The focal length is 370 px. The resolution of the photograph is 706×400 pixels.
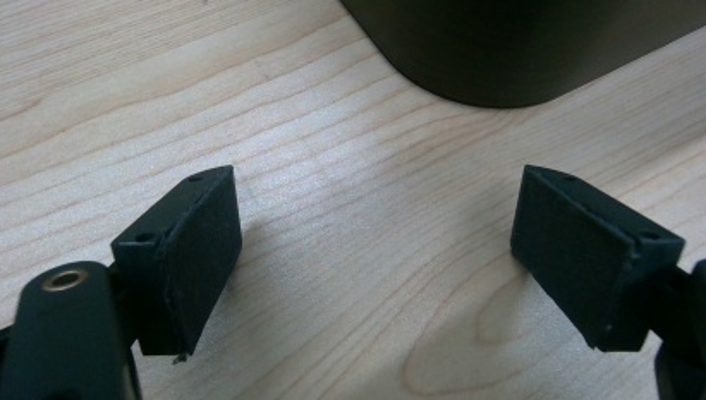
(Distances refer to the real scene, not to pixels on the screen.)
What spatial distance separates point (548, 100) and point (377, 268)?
80mm

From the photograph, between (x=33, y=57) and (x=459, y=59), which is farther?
(x=33, y=57)

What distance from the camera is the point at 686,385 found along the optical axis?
57mm

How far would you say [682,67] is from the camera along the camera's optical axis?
0.130 metres

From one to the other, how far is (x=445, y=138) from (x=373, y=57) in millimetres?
40

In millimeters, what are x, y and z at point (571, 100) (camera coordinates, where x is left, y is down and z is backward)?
(-72, -33, -123)

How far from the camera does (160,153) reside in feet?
0.371

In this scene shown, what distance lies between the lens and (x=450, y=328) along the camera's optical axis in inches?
3.67

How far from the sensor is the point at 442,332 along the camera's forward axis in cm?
9.3

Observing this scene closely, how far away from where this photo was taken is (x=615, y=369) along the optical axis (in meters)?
0.090

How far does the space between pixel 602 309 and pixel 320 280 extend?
62mm

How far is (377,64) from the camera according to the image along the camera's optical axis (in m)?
0.128

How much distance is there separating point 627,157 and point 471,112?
0.050 meters

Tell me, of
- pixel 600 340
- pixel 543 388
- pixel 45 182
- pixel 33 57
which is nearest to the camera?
pixel 600 340

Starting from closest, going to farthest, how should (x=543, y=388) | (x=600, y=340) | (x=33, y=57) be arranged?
(x=600, y=340)
(x=543, y=388)
(x=33, y=57)

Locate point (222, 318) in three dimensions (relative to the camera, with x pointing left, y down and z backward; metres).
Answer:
(0.033, 0.030, -0.094)

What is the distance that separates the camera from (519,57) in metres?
0.100

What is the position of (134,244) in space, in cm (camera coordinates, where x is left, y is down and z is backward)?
(3.6, 0.7, -6.1)

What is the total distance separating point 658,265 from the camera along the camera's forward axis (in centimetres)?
6.1

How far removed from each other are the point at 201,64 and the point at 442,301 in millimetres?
110

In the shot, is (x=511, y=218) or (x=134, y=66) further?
(x=134, y=66)

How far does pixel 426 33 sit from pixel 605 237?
7.0 cm

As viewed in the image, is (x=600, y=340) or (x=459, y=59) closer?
(x=600, y=340)
